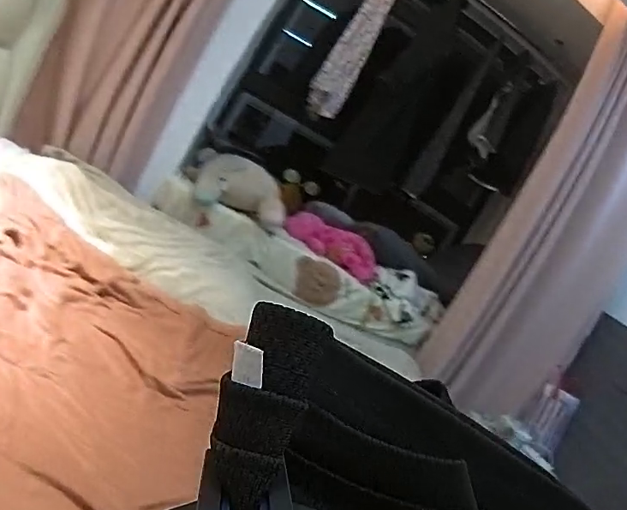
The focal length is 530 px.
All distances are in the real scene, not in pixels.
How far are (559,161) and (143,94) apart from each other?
1.517 m

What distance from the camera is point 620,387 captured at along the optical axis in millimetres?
1878

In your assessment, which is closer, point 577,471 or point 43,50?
point 43,50

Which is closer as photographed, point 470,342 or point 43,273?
point 43,273

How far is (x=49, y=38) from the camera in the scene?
4.756 ft

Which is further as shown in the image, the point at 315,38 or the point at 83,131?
the point at 315,38

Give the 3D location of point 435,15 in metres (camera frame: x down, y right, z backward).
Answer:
(-1.042, 0.551, -2.078)

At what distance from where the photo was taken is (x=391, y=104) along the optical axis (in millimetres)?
2086

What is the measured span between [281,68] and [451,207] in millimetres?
1174

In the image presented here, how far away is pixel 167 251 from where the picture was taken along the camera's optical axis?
4.277 feet

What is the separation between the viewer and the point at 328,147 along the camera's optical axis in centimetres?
245.9

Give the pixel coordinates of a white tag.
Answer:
(251, 367)

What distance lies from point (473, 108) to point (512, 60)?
371mm

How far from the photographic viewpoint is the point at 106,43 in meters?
1.516

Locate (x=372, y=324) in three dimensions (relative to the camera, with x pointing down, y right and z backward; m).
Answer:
(0.261, 0.227, -1.990)

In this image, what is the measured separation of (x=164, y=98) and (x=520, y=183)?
60.54 inches

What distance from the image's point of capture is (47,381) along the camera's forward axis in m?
0.705

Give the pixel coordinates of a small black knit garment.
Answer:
(405, 453)

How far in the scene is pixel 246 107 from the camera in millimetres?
2524
